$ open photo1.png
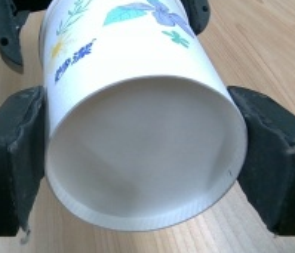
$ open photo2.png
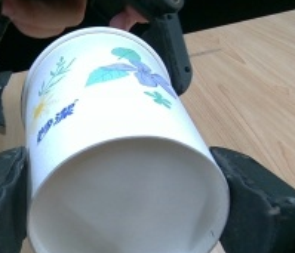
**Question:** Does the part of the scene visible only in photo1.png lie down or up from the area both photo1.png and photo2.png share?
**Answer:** down

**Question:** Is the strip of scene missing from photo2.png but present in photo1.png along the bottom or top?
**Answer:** bottom

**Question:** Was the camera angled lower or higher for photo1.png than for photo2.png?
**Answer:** lower

